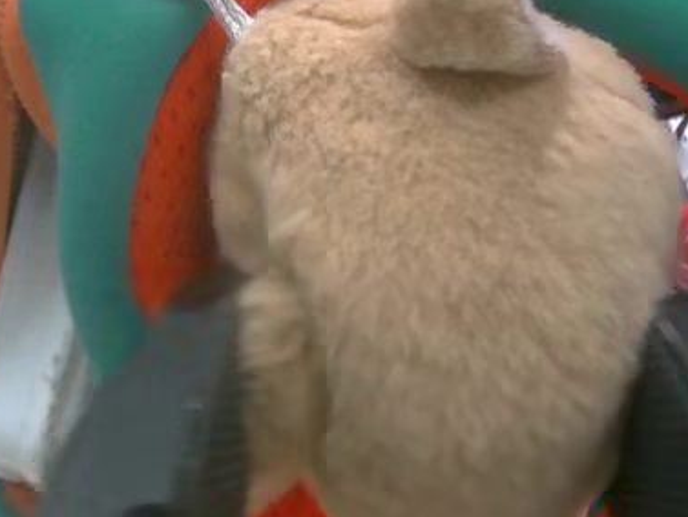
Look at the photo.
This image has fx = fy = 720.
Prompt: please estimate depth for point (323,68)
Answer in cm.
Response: 8.0 cm

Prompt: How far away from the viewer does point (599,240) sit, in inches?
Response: 3.0 in

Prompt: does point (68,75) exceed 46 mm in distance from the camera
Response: yes

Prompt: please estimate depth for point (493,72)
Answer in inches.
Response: 3.0 in

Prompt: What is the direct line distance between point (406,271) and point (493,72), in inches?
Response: 0.9 in

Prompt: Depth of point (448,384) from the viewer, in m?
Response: 0.074 m

